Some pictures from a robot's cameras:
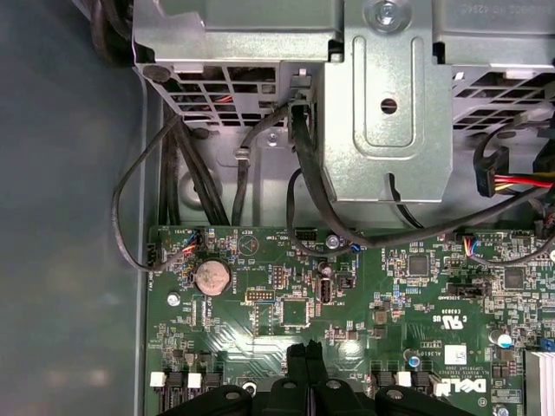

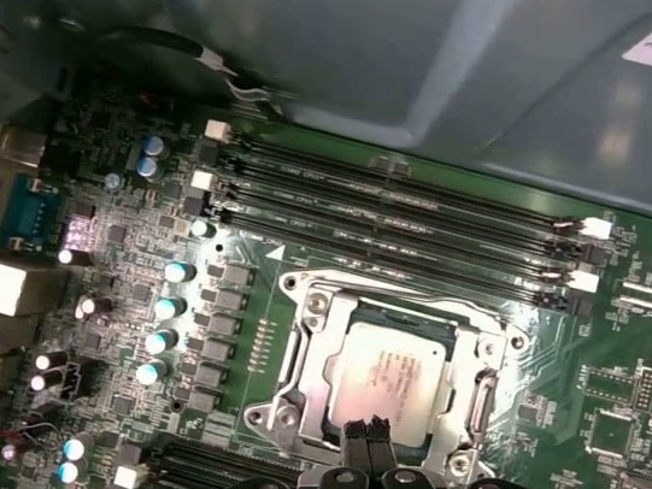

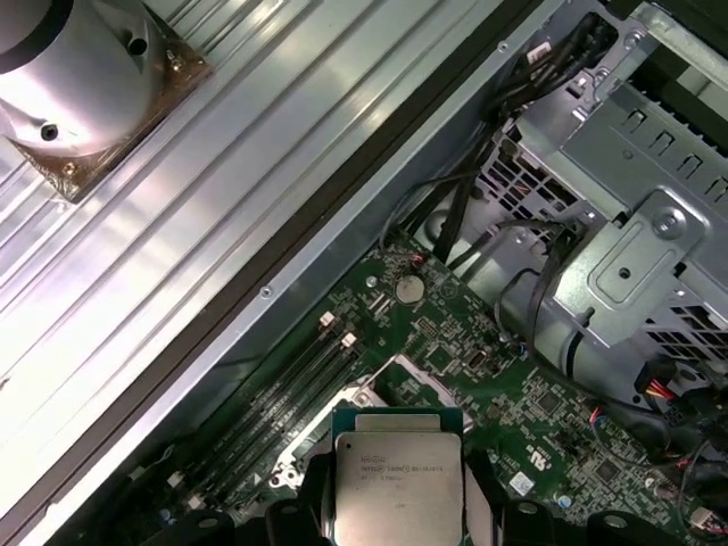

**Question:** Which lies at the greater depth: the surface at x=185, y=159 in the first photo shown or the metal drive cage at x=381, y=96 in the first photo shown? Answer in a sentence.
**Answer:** Measured from the camera, the farther of the surface at x=185, y=159 in the first photo shown and the metal drive cage at x=381, y=96 in the first photo shown is the surface at x=185, y=159 in the first photo shown.

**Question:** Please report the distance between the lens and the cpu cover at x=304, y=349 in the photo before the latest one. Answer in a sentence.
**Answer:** Looking through the camera, the cpu cover at x=304, y=349 in the photo before the latest one is about 0.188 metres away.

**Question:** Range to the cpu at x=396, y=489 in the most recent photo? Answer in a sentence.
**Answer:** The cpu at x=396, y=489 in the most recent photo has a depth from the camera of 0.150 metres.

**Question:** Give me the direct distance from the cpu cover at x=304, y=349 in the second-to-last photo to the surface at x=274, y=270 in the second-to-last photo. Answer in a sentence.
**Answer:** The surface at x=274, y=270 in the second-to-last photo lies at a distance from the cpu cover at x=304, y=349 in the second-to-last photo of about 0.034 metres.

